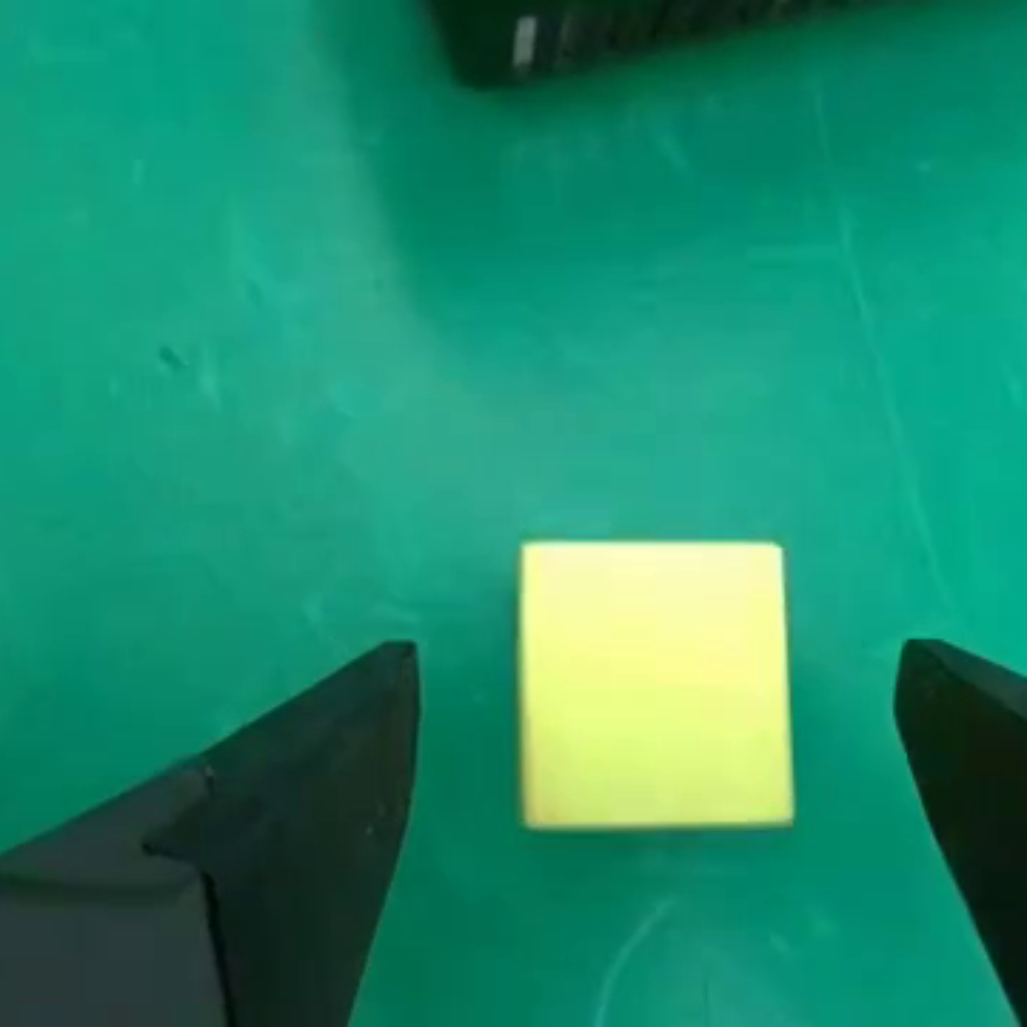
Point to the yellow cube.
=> [654, 683]
